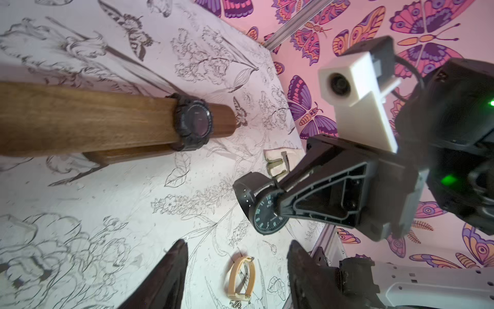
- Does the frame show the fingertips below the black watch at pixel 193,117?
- yes
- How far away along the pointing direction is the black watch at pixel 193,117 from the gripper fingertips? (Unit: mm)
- 136 millimetres
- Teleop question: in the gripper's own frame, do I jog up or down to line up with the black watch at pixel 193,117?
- up
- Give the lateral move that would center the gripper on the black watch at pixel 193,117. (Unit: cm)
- left by 5.4 centimetres
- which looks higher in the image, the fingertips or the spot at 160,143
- the spot at 160,143
